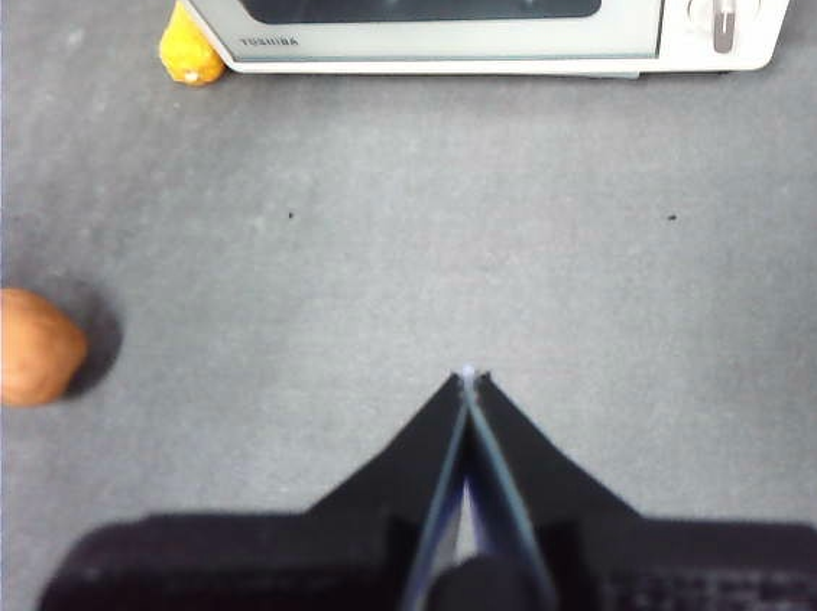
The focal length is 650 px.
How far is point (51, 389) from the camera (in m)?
0.387
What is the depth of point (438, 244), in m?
0.411
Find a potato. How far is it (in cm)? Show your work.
Location: (31, 345)
Opposite edges: (44, 299), (44, 403)
Apparent size = 403 - 299 = 104 px
True size ~ 6.2 cm
Distance = focal length * true size / apparent size = 650 * 6.2 / 104 = 38.8 cm
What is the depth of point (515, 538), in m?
0.083
